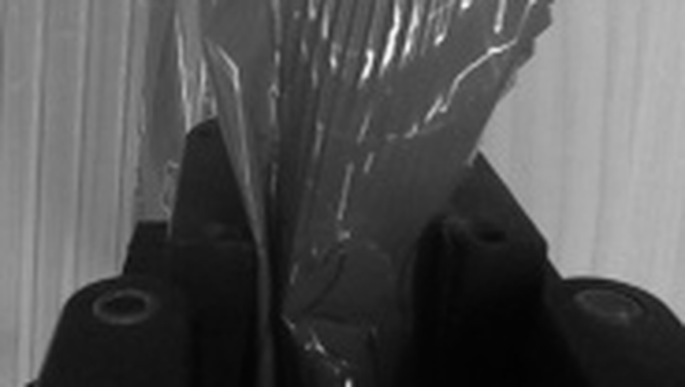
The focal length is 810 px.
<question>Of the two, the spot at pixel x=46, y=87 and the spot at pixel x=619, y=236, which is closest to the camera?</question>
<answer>spot at pixel x=46, y=87</answer>
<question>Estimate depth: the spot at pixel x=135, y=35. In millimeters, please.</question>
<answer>195</answer>
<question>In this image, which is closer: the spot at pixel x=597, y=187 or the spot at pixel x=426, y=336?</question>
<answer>spot at pixel x=426, y=336</answer>
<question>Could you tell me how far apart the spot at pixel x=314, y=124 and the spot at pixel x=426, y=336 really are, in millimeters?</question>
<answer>24</answer>
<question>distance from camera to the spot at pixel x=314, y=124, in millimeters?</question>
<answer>74</answer>
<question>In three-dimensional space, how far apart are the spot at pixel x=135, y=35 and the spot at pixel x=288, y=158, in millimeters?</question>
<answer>133</answer>
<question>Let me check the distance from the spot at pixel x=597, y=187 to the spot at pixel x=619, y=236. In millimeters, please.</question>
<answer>17</answer>
